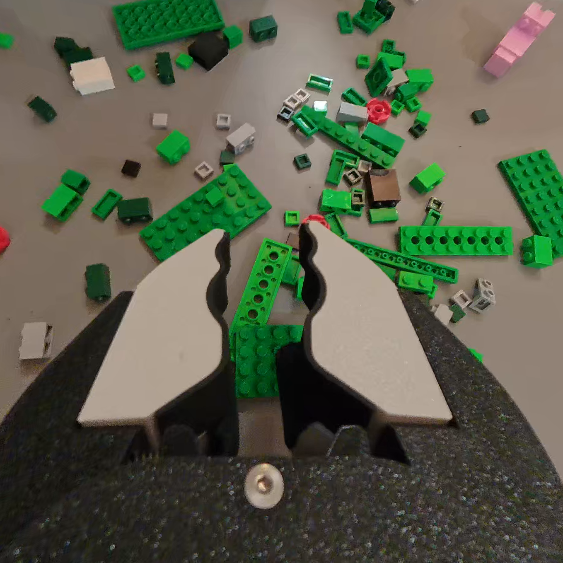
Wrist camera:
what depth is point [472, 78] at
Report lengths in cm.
It's 21.8 centimeters away.
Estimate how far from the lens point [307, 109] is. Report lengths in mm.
Point [307, 109] sits about 193 millimeters away.
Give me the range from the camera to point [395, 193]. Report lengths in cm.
That's 18.6 centimeters.
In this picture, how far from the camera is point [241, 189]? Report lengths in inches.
Roughly 7.0 inches.
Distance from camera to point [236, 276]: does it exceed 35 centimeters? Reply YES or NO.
NO
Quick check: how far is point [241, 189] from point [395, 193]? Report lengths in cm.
~8.6 centimeters
